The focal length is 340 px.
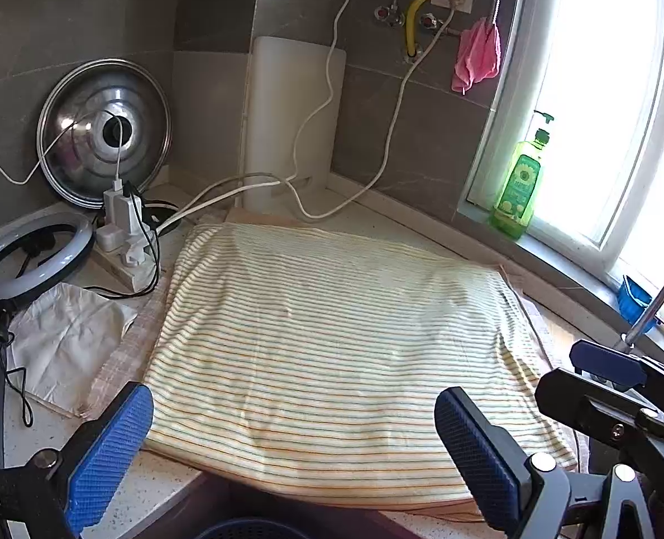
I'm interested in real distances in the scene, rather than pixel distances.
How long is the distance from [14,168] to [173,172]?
1.222ft

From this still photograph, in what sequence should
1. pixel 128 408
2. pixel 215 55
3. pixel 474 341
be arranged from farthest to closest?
1. pixel 215 55
2. pixel 474 341
3. pixel 128 408

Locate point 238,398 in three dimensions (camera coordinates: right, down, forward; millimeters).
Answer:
(-96, 135, 332)

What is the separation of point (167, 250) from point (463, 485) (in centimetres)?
54.1

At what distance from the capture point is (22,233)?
16.91 inches

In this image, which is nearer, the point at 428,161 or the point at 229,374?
the point at 229,374

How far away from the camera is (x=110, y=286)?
1.400 feet

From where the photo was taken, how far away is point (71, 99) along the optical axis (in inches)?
16.55

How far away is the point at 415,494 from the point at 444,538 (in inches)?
2.62

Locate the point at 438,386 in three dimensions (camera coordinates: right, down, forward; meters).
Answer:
(0.134, 0.140, 0.392)

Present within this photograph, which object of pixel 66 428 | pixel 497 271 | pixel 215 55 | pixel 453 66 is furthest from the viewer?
pixel 497 271

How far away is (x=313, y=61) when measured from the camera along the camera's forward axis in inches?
23.16

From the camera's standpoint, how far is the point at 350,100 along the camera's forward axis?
28.69 inches

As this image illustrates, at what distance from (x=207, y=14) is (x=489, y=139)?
653 millimetres

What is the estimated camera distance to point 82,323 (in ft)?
1.178

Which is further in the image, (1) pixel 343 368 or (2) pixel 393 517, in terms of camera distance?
(1) pixel 343 368

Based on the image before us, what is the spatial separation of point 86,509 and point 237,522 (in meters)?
0.502

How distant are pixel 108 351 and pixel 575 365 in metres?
0.456

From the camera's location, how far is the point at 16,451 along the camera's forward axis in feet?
0.662

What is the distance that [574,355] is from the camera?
178 mm

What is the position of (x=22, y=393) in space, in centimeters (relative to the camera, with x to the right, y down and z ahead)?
(-34.4, 13.6, 25.0)

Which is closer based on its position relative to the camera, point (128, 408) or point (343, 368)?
point (128, 408)

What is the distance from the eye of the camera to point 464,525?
0.881 feet
